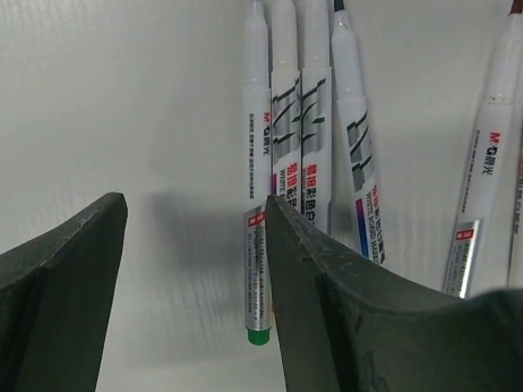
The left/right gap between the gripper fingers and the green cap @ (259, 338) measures 0.018 meters right.
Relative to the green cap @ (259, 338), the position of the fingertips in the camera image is higher.
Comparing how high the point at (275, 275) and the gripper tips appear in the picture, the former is lower.
